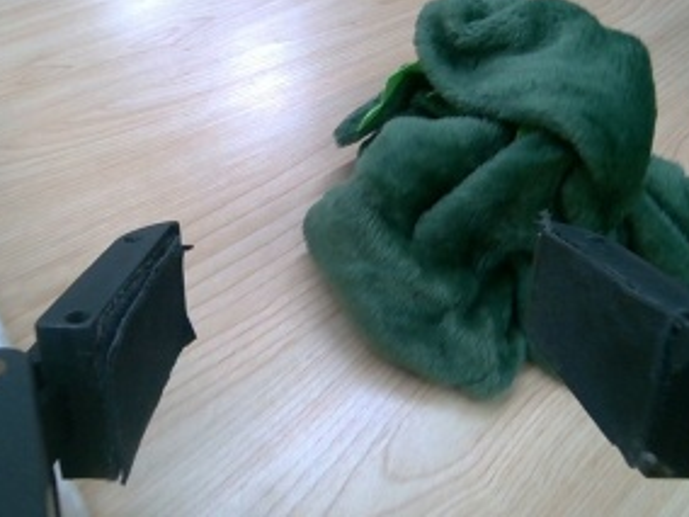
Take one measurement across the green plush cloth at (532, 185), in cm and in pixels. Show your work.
Physical span ≈ 12.7 cm
Edge pixels: (307, 216), (675, 167)
Span in pixels = √((675 − 307)² + (216 − 167)²) = 371 px
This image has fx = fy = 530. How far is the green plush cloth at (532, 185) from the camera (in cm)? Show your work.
Distance = focal length × physical span ÷ span in pixels = 530 × 12.7 ÷ 371 = 18.1 cm
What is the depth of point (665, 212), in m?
0.171
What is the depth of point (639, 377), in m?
0.072
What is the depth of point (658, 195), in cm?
17.4
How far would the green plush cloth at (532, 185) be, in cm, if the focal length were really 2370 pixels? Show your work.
Distance = focal length × physical span ÷ span in pixels = 2370 × 12.7 ÷ 371 = 81.1 cm
